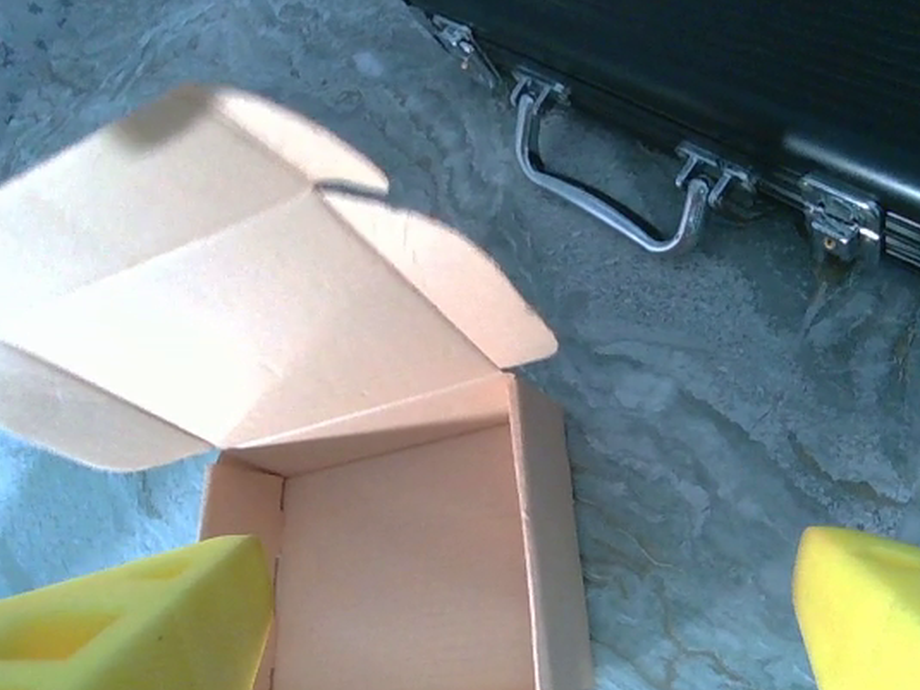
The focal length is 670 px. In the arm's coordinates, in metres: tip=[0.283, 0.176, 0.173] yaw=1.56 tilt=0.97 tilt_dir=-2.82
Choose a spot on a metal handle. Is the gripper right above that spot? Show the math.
Metal handle: pixel (535, 95)
Where the gripper would land: (741, 601)
Error right in the picture ≈ -0.049 m
Error up in the picture ≈ 0.206 m
Picture right, in the arm's axes = (cos(yaw), sin(yaw)) = (cos(1.56), sin(1.56)) = (0.011, 1.000)
Picture up, in the arm's axes = (-sin(yaw), cos(yaw)) = (-1.000, 0.011)
Move = error right × picture right + error up × picture up = -0.049 × (0.011, 1.000) + 0.206 × (-1.000, 0.011) = (-0.207, -0.047) m
Goal = tip + move = (0.283, 0.176) + (-0.207, -0.047) = (0.076, 0.129) m
Length of the move = √((-0.207)² + (-0.047)²) = 0.212 m
Lined up (within 0.02 m)? 0.212 ≥ 0.02, so no
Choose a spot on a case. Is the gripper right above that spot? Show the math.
Case: pixel (853, 61)
Where the gripper would land: (741, 601)
Error right in the picture ≈ 0.068 m
Error up in the picture ≈ 0.142 m
Picture right, in the arm's axes = (cos(yaw), sin(yaw)) = (cos(1.56), sin(1.56)) = (0.011, 1.000)
Picture up, in the arm's axes = (-sin(yaw), cos(yaw)) = (-1.000, 0.011)
Move = error right × picture right + error up × picture up = 0.068 × (0.011, 1.000) + 0.142 × (-1.000, 0.011) = (-0.141, 0.070) m
Goal = tip + move = (0.283, 0.176) + (-0.141, 0.070) = (0.142, 0.246) m
Length of the move = √((-0.141)² + 0.070²) = 0.157 m
Lined up (within 0.02 m)? 0.157 ≥ 0.02, so no
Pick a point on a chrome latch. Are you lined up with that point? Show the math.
Chrome latch: pixel (841, 215)
Where the gripper would land: (741, 601)
Error right in the picture ≈ 0.056 m
Error up in the picture ≈ 0.108 m
Picture right, in the arm's axes = (cos(yaw), sin(yaw)) = (cos(1.56), sin(1.56)) = (0.011, 1.000)
Picture up, in the arm's axes = (-sin(yaw), cos(yaw)) = (-1.000, 0.011)
Move = error right × picture right + error up × picture up = 0.056 × (0.011, 1.000) + 0.108 × (-1.000, 0.011) = (-0.107, 0.057) m
Goal = tip + move = (0.283, 0.176) + (-0.107, 0.057) = (0.176, 0.233) m
Length of the move = √((-0.107)² + 0.057²) = 0.121 m
Lined up (within 0.02 m)? 0.121 ≥ 0.02, so no
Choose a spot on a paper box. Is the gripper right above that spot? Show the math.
Paper box: pixel (203, 279)
Where the gripper would land: (741, 601)
Error right in the picture ≈ -0.118 m
Error up in the picture ≈ 0.088 m
Picture right, in the arm's axes = (cos(yaw), sin(yaw)) = (cos(1.56), sin(1.56)) = (0.011, 1.000)
Picture up, in the arm's axes = (-sin(yaw), cos(yaw)) = (-1.000, 0.011)
Move = error right × picture right + error up × picture up = -0.118 × (0.011, 1.000) + 0.088 × (-1.000, 0.011) = (-0.089, -0.117) m
Goal = tip + move = (0.283, 0.176) + (-0.089, -0.117) = (0.194, 0.059) m
Length of the move = √((-0.089)² + (-0.117)²) = 0.147 m
Lined up (within 0.02 m)? 0.147 ≥ 0.02, so no
